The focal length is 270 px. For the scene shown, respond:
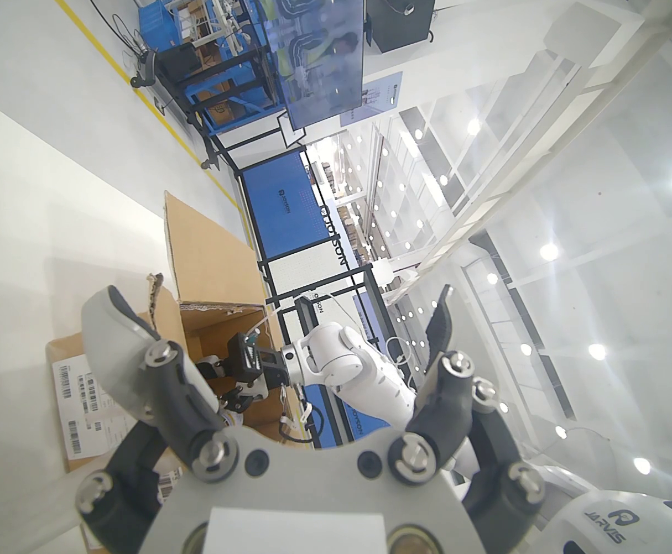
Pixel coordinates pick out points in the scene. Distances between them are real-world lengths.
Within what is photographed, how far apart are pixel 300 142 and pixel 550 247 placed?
4346mm

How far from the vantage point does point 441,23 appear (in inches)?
127.41

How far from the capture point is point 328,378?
0.45 meters

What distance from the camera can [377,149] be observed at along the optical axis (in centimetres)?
466.8

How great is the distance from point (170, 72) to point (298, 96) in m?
1.12

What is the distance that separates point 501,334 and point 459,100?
425.3cm

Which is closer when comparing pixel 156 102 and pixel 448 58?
pixel 156 102

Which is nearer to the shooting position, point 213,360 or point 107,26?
point 213,360

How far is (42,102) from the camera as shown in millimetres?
948

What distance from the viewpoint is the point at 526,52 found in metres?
3.64

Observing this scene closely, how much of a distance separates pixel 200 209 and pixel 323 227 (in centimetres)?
165.4

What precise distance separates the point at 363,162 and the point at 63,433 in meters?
5.18

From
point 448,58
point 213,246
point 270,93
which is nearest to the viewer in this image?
point 213,246

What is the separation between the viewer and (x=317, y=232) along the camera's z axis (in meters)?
3.56

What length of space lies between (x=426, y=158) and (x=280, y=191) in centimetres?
282.1

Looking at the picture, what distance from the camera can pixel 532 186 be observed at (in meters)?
4.55

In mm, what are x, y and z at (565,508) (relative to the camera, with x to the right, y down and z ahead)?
(360, 360, 390)

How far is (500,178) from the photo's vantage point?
4.43 meters

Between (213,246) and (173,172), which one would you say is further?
(173,172)

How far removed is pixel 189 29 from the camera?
243.7 centimetres

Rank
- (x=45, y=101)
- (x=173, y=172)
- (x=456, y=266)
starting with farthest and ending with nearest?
(x=456, y=266) > (x=173, y=172) > (x=45, y=101)

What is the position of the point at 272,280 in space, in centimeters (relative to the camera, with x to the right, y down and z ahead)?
(-83.1, 4.8, 344.8)

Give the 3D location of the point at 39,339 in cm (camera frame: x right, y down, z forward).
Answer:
(-29.9, 6.4, 22.8)
